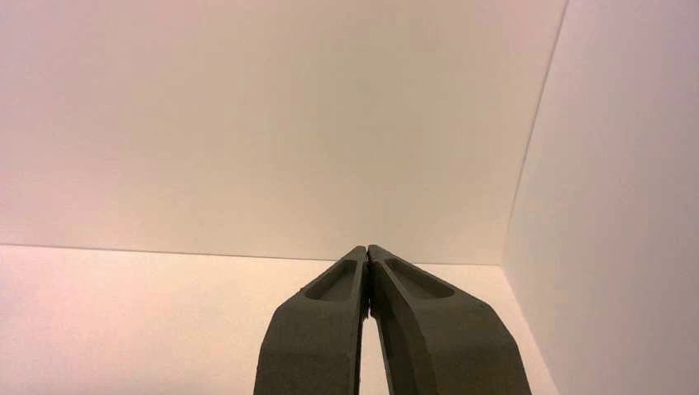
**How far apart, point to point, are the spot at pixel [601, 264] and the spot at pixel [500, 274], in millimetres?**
Just about 251 millimetres.

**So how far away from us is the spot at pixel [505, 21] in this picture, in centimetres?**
50 centimetres or so.

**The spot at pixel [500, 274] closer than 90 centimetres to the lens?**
Yes.

